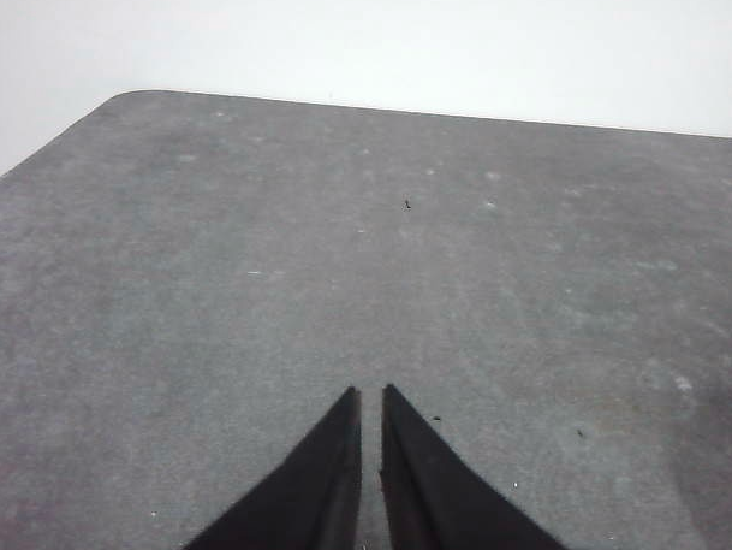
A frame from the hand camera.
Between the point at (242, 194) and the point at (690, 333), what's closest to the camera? The point at (690, 333)
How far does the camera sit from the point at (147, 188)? 46.5 cm
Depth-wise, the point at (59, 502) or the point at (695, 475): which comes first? The point at (59, 502)
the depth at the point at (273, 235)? 41.5 cm
